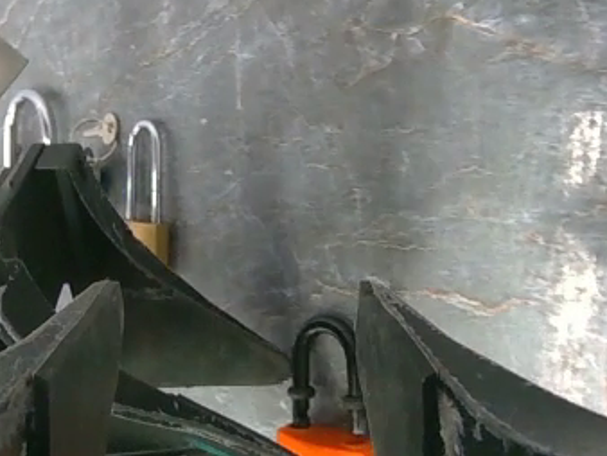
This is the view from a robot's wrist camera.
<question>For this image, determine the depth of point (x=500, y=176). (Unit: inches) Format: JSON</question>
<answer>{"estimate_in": 8.4}</answer>
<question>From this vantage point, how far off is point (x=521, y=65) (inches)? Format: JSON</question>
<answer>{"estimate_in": 8.1}</answer>
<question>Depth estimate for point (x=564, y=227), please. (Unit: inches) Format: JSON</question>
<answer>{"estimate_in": 8.0}</answer>
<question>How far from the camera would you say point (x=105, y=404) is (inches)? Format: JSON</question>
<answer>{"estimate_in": 5.1}</answer>
